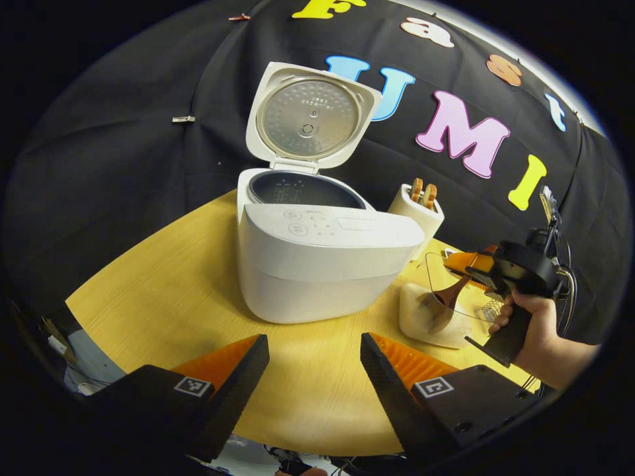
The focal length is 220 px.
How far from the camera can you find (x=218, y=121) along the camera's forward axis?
658 mm

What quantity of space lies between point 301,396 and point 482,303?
22.57 inches

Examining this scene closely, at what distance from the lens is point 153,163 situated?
57.9 cm

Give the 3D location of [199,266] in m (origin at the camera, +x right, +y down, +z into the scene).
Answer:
(-0.211, 0.058, 0.334)

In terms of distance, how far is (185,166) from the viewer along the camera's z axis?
0.719 m

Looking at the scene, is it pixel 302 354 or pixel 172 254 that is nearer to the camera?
pixel 302 354

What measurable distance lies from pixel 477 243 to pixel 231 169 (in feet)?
3.657

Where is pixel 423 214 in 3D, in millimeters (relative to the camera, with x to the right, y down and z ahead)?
(248, -63, 448)

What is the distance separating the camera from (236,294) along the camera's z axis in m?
0.312

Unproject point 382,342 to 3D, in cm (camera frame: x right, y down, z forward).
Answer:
(4.6, 8.2, 12.5)

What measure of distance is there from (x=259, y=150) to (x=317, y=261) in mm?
302

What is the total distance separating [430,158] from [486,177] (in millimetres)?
261

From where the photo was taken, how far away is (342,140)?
1.347 ft

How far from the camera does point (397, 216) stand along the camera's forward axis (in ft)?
0.846

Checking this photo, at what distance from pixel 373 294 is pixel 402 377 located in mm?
206

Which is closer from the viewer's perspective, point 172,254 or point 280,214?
point 280,214

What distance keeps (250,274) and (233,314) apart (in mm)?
116

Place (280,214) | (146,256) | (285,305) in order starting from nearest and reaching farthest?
(280,214) → (285,305) → (146,256)

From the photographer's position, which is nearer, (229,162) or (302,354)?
(302,354)

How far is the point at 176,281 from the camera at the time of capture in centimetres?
28.9

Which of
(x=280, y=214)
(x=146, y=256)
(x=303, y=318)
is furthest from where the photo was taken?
(x=146, y=256)

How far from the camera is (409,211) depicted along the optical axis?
46.2 cm

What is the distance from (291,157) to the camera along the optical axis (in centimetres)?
40.5
